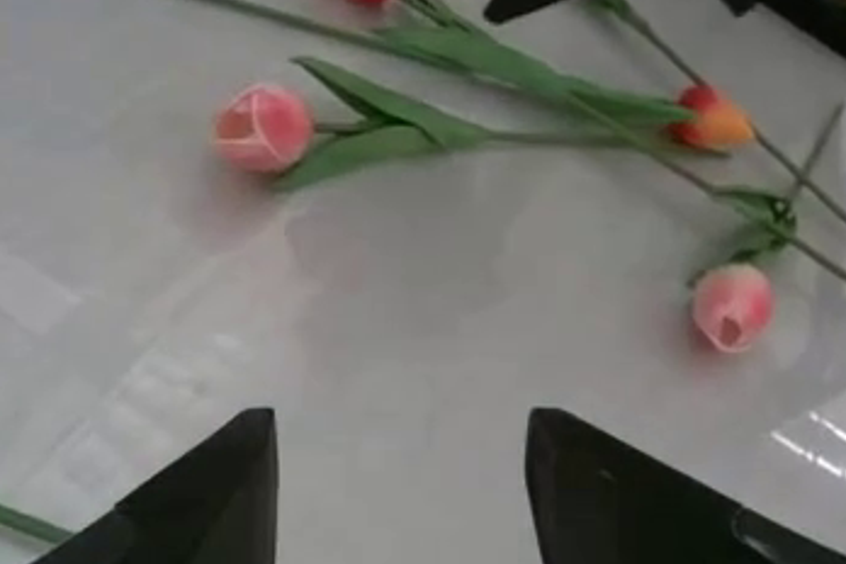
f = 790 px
how far sideways is the pink tulip seen at (266, 120) from the tool tip
a. left: 34 mm b. right: 34 mm
a
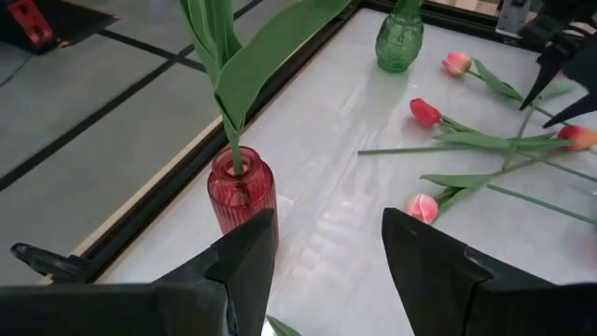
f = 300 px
how far sideways is the flower seen at (422, 209) from the tool tip
a. right: 113 mm b. left: 113 mm
a
